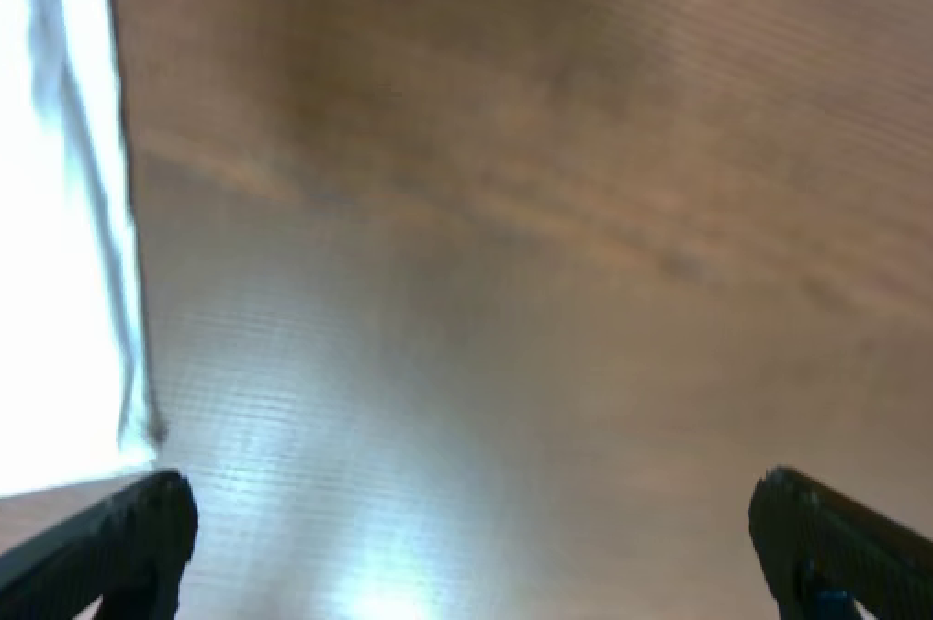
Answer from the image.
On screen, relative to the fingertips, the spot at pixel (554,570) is lower.
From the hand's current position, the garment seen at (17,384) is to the left.
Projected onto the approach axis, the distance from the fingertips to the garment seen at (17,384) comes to 10.4 centimetres.
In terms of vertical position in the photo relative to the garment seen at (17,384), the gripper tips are further down.
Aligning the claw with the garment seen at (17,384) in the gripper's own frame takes 16.4 centimetres left and 5.1 centimetres down.
